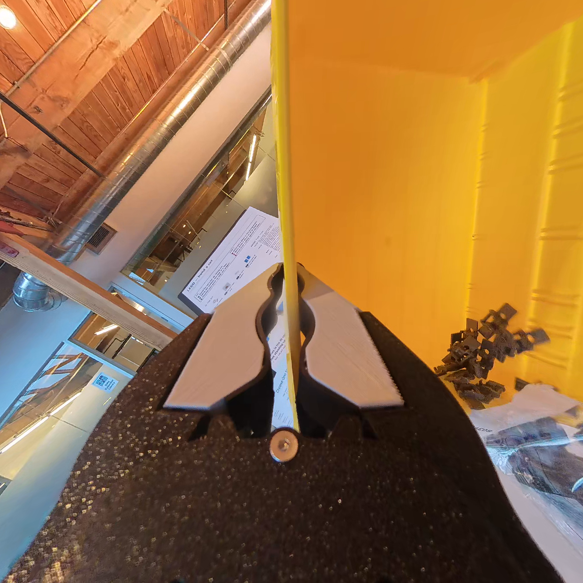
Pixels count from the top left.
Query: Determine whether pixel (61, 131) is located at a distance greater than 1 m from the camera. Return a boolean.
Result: true
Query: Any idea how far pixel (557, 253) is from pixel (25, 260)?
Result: 3.13 m
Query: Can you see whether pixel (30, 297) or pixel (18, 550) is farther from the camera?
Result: pixel (18, 550)
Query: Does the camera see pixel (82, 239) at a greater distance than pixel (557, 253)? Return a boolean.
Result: true
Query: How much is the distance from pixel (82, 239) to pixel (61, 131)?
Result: 1.20 m
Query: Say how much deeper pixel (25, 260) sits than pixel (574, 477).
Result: 1.90 m
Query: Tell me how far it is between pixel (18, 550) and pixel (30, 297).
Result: 3.74 m
